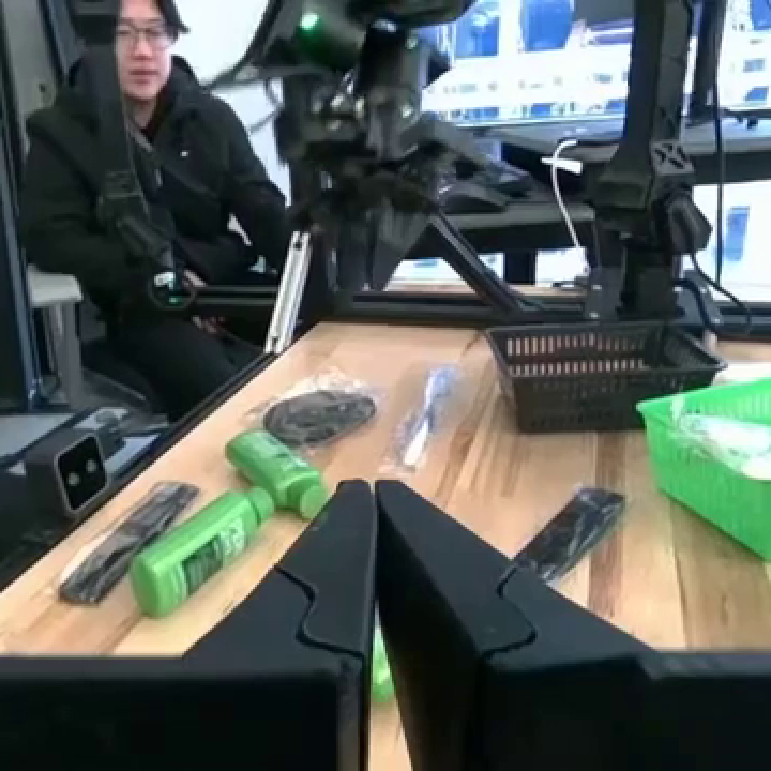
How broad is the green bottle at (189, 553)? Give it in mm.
Roughly 33 mm
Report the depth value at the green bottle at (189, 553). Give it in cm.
Roughly 37.4 cm
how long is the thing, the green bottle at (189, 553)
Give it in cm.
Roughly 9.6 cm
